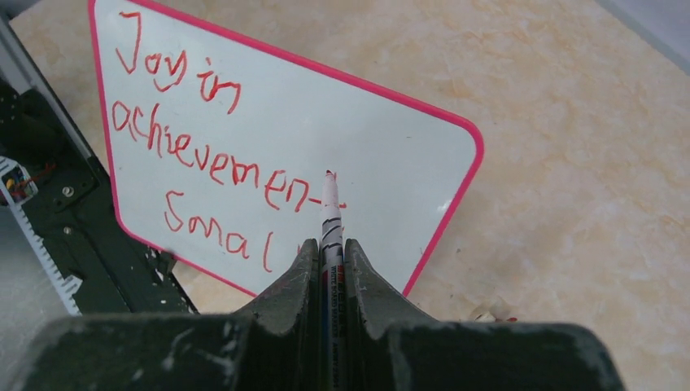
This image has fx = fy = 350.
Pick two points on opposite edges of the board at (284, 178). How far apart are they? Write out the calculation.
Actual size ≈ 34.7 cm
Edges: (102, 111), (440, 236)
Size in the image = √((440 − 102)² + (236 − 111)²) = 360 px
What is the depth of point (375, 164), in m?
0.281
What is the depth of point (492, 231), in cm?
44.1
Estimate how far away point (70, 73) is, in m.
0.537
